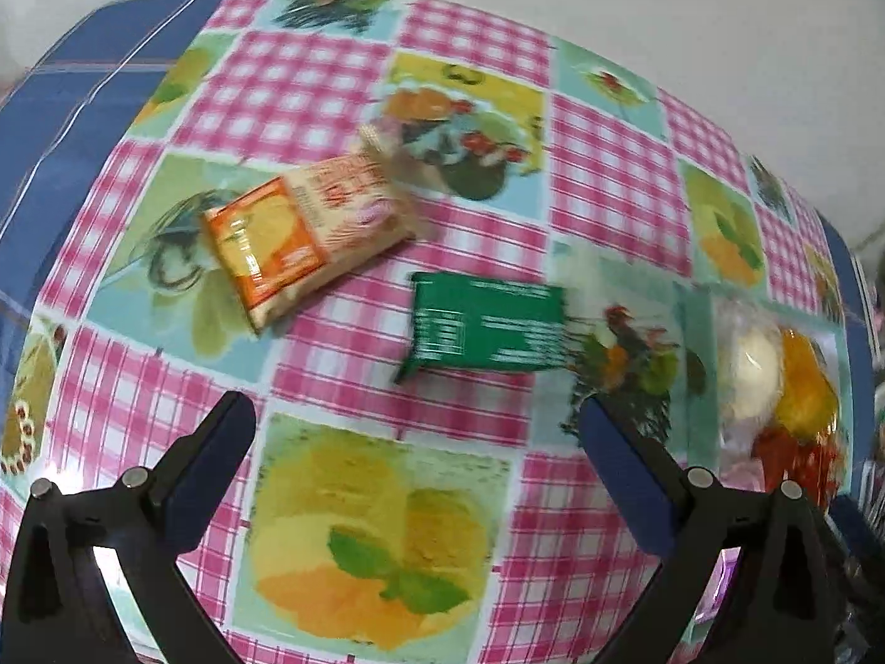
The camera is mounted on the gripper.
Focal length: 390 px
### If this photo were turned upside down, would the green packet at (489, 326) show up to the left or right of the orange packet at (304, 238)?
Left.

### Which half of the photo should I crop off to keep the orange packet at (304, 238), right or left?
Right.

